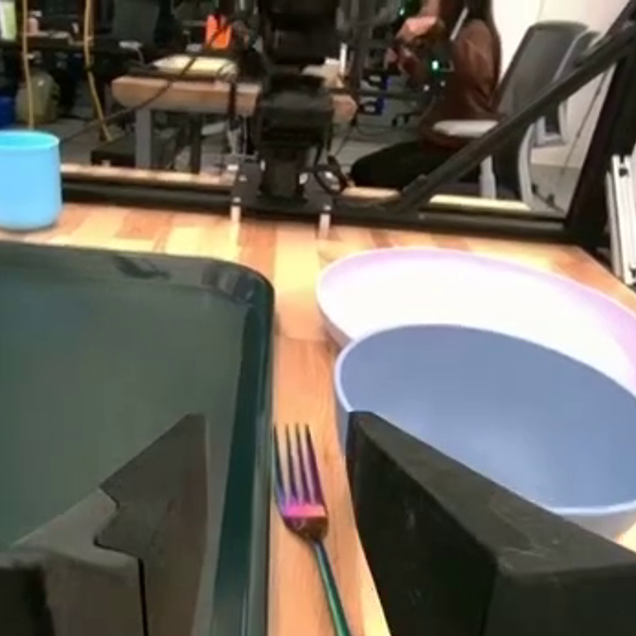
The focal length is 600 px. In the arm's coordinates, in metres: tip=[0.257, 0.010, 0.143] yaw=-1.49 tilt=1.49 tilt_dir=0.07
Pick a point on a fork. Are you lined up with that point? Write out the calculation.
Fork: at (302, 495)
Spot straight below the gripper: below the image
Offset right in the image ≈ 0.035 m
Offset up in the image ≈ 0.153 m
Image right, in the arm's axes = (cos(yaw), sin(yaw)) = (cos(-1.49), sin(-1.49)) = (0.081, -0.997)
Image up, in the arm's axes = (-sin(yaw), cos(yaw)) = (0.997, 0.081)
Move = offset right · image right + offset up · image up = 0.035 · (0.081, -0.997) + 0.153 · (0.997, 0.081) = (0.155, -0.023) m
New position = tip + move = (0.257, 0.010) + (0.155, -0.023) = (0.412, -0.013) m
Distance to move = √(0.155² + (-0.023)²) = 0.157 m
Lined up (within 0.02 m)? 0.157 ≥ 0.02, so no
